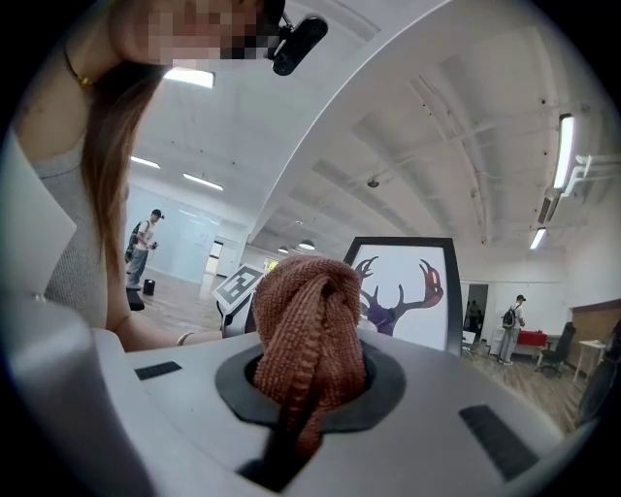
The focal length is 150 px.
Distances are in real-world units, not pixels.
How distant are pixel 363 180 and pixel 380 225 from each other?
259.7 centimetres

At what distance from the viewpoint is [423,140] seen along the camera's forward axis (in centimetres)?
170.3

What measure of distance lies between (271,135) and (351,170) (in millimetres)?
2088

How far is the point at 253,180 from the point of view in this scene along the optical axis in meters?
4.59

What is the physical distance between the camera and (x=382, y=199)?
398.3cm

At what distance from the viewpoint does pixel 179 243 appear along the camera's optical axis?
536.1 cm

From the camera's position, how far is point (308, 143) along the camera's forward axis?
3.522ft

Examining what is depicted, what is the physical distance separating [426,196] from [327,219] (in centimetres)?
380.3

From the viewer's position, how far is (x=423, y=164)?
2.18 metres

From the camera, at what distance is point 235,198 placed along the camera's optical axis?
230.72 inches

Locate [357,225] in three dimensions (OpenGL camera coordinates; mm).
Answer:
(1901, 1165, -5993)

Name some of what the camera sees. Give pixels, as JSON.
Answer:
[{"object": "rust-brown knitted cloth", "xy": [311, 319]}]

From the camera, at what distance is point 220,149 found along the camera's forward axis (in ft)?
11.11

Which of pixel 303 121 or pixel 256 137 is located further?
pixel 256 137

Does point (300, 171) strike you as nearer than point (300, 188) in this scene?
Yes

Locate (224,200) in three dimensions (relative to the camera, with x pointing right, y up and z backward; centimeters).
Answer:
(-412.8, 249.4, -612.7)

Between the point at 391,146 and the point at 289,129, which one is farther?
the point at 289,129

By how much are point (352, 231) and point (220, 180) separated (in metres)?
6.00
